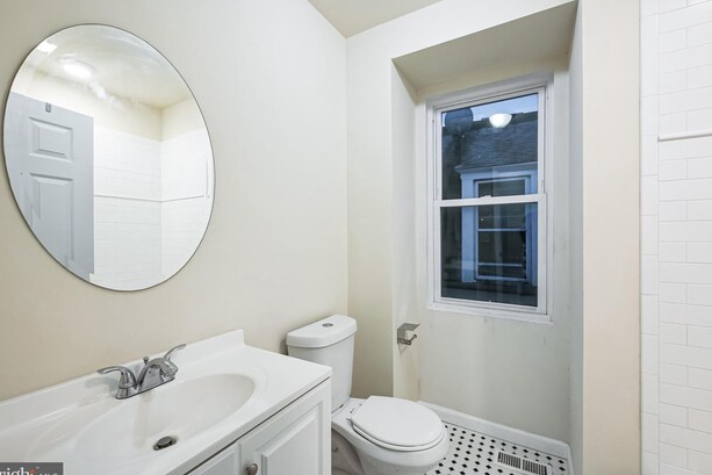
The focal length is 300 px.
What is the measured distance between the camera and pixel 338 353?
4.73 feet

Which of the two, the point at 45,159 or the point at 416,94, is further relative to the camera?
the point at 416,94

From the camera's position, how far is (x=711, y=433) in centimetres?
106

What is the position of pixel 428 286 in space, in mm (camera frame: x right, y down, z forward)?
(504, 344, 2124)

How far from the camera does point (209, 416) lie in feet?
2.95

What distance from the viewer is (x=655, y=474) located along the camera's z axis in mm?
1100

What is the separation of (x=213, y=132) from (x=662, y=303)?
1.78 metres

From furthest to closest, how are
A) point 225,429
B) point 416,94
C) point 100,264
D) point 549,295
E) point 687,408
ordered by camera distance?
point 416,94, point 549,295, point 687,408, point 100,264, point 225,429

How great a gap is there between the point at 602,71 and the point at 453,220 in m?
1.07

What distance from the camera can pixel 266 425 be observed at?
2.53ft

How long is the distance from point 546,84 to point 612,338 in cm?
145

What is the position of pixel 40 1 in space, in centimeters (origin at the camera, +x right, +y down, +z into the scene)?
(-79, -59, 76)

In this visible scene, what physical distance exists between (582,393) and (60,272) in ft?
5.97

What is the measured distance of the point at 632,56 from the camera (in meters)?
1.14

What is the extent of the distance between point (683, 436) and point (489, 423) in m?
0.98

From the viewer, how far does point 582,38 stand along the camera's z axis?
121 cm

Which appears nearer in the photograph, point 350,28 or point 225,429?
point 225,429

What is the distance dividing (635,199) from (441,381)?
1.50 metres

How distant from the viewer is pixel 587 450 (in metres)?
1.19

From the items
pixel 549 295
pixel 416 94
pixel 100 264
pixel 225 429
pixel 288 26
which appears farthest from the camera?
pixel 416 94

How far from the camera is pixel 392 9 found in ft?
5.55

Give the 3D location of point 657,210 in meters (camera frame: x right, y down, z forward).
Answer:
(1.10, -0.10, 1.11)
